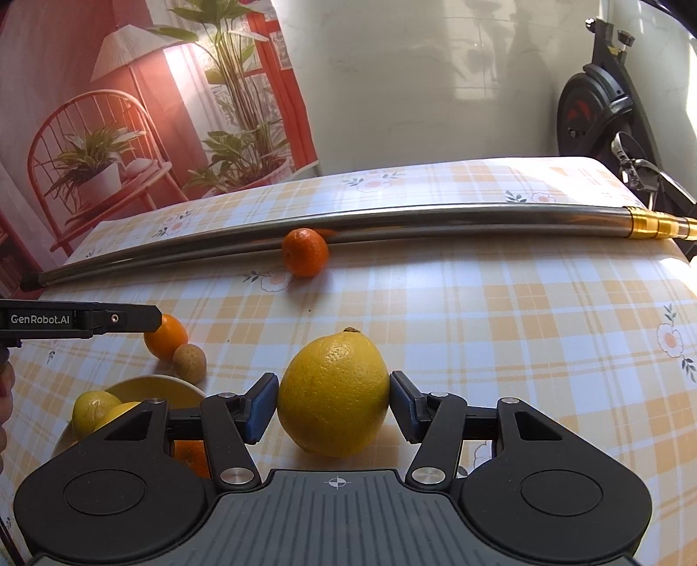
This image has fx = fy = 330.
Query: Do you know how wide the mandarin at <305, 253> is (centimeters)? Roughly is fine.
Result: 4cm.
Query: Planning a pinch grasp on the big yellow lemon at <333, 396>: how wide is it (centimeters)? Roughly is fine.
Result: 5cm.
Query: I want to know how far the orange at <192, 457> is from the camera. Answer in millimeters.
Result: 137mm.
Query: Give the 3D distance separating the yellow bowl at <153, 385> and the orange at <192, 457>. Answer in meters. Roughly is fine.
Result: 0.08m.
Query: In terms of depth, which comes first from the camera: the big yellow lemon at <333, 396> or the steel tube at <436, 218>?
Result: The big yellow lemon.
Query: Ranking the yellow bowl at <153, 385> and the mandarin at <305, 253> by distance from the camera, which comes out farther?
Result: The mandarin.
